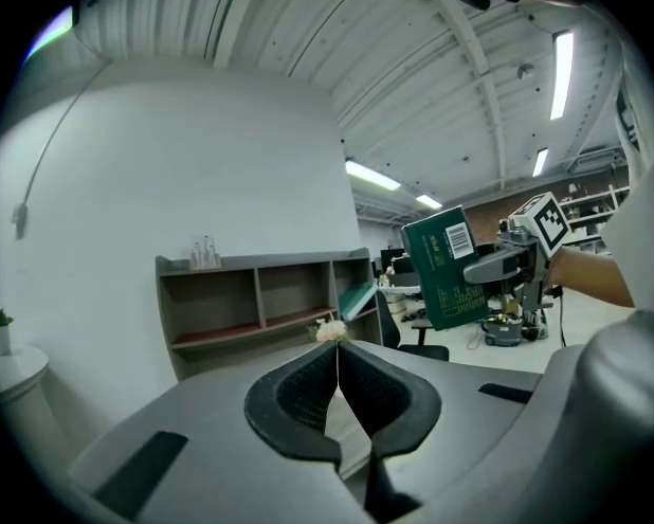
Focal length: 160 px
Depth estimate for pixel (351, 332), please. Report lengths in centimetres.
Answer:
85.0cm
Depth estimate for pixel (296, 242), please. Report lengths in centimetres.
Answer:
77.7cm
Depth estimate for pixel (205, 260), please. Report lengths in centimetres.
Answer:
49.0cm
